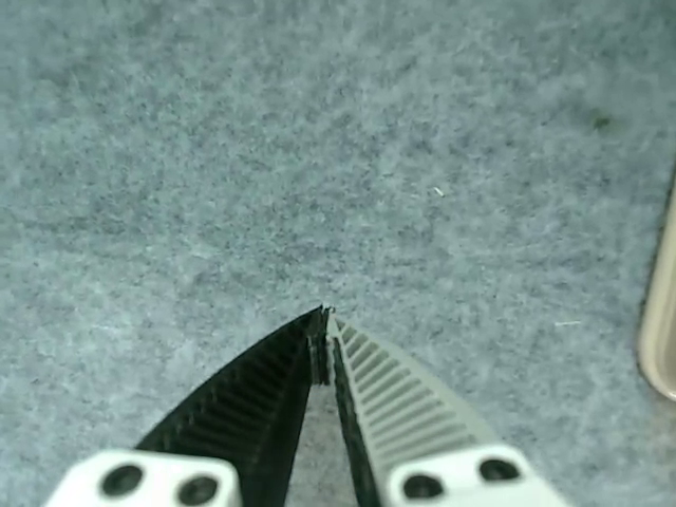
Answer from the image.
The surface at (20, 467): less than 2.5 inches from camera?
nope
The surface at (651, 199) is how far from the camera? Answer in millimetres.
123
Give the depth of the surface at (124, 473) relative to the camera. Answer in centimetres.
7.5
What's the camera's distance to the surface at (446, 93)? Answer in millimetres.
120
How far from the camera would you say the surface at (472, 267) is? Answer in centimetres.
13.0
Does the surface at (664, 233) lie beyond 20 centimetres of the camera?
nope
